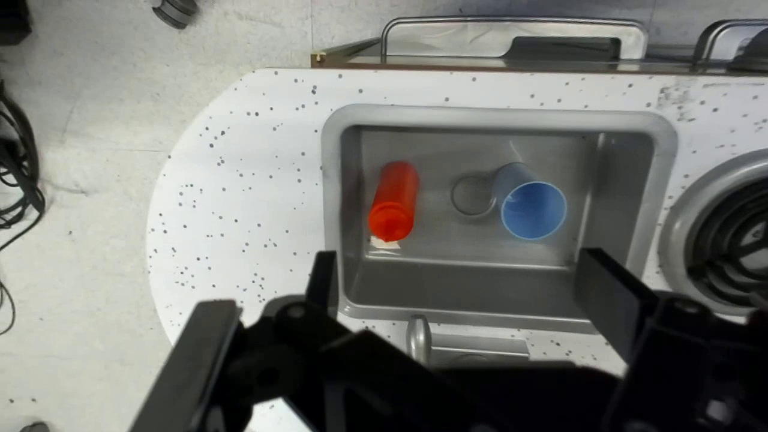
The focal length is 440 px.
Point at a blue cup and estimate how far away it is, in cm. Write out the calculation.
Position in the image: (531, 203)
Endpoints: (507, 228), (541, 181)
Apparent span = sqrt((541 - 507)^2 + (228 - 181)^2) = 58 px
True span ≈ 4.3 cm
Distance from the camera = focal length * true span / apparent span = 440 * 4.3 / 58 = 32.6 cm
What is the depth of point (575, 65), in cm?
33.4
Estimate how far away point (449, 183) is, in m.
0.402
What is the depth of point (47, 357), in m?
1.221
